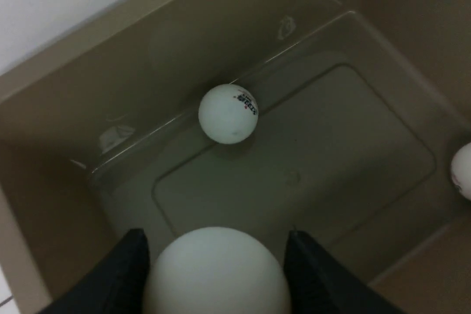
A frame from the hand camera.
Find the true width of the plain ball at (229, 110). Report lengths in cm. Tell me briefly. A gripper closing on the plain ball at (229, 110) needs an opening of about 4.0cm.
